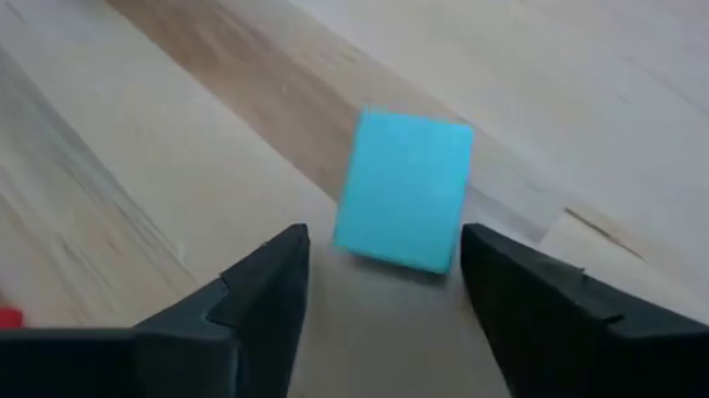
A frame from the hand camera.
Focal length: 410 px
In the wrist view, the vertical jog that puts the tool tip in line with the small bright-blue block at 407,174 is 0.8 inches up.
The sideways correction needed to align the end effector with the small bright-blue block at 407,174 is 0.1 inches right.
